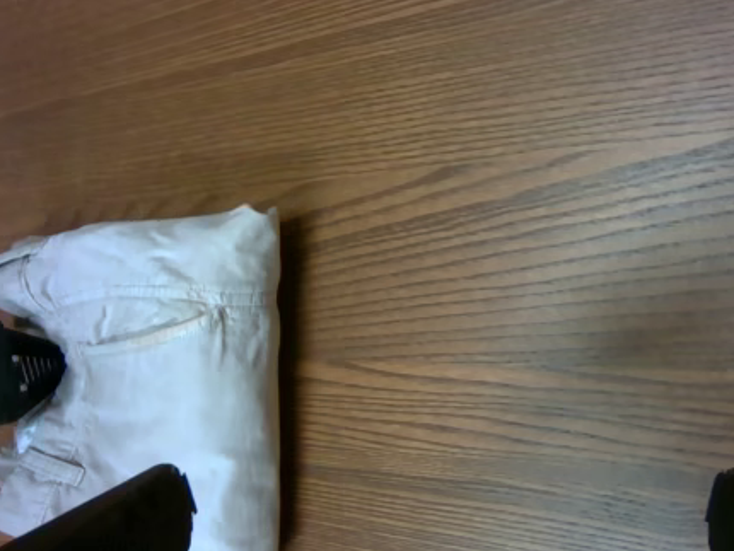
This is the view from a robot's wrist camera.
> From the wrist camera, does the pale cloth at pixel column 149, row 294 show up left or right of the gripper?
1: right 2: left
2
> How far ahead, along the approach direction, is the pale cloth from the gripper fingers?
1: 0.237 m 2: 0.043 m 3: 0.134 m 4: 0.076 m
1
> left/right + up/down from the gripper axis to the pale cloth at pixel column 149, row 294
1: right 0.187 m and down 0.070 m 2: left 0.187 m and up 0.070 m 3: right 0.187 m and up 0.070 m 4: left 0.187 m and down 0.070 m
4
